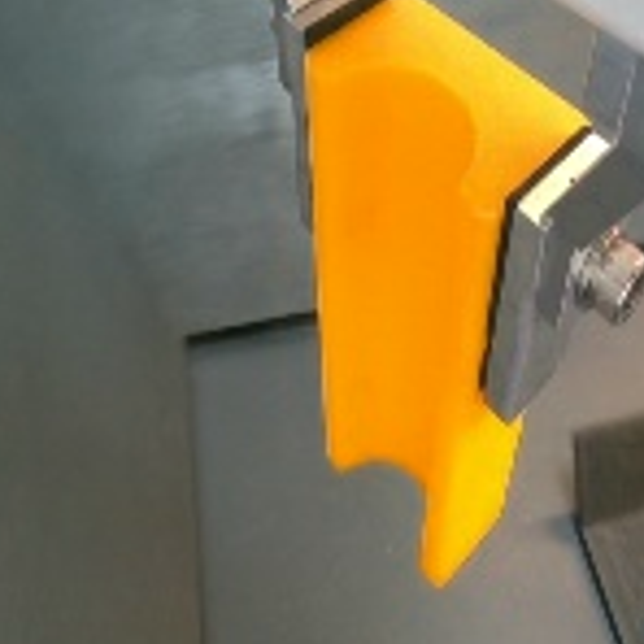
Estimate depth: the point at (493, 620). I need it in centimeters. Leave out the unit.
33.6
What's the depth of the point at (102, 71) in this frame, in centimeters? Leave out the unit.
42.8
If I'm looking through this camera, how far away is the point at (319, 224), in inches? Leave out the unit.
5.8
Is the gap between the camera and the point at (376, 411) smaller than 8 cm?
Nope
